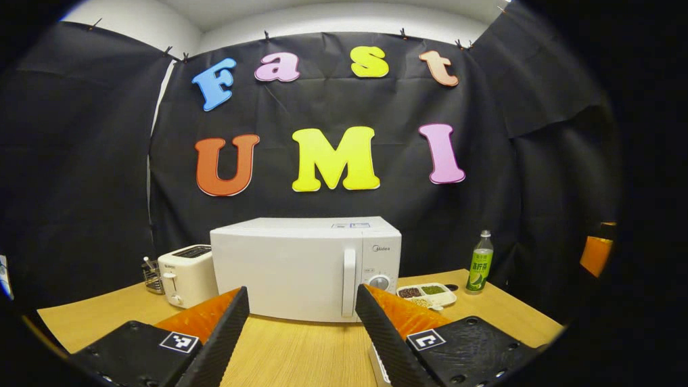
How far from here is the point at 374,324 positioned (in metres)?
0.106

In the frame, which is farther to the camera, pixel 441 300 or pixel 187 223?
pixel 187 223

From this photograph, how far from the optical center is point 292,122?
2.875 feet

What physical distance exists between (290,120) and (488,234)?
34.99 inches

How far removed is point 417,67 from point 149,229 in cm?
165.6

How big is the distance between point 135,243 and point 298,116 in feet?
3.447

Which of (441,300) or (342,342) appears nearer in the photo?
(342,342)

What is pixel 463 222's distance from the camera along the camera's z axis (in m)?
0.849

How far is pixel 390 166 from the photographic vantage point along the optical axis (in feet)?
2.859

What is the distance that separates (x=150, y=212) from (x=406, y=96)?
55.24 inches

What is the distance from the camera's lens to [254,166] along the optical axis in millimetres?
847

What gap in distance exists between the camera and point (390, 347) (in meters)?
0.075

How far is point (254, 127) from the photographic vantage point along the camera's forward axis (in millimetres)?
863

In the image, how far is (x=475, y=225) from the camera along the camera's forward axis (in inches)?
33.35

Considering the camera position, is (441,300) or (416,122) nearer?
(441,300)

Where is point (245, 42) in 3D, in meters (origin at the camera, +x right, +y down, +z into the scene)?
(-0.532, -1.052, 0.897)

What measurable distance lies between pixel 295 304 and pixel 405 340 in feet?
1.351

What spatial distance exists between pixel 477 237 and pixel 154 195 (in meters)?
1.572

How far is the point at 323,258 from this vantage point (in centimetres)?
40.7

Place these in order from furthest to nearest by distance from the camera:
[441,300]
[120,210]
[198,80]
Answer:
[198,80] → [120,210] → [441,300]

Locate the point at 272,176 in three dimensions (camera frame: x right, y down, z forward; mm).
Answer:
(-290, -82, 849)

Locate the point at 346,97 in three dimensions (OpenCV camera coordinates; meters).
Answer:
(0.028, -0.488, 0.892)

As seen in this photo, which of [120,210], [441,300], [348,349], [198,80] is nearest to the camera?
[348,349]
